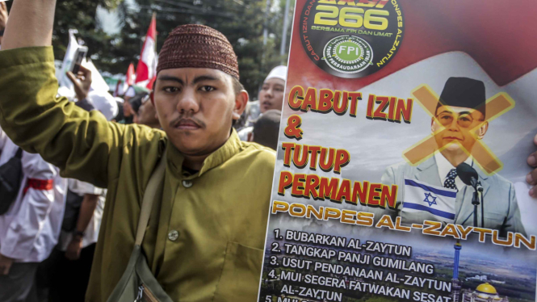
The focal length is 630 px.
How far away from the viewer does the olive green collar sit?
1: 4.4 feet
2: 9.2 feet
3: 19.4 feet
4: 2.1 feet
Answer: 1
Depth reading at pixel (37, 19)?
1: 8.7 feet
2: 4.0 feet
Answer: 2
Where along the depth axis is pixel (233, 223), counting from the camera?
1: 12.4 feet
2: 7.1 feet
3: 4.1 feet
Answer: 3
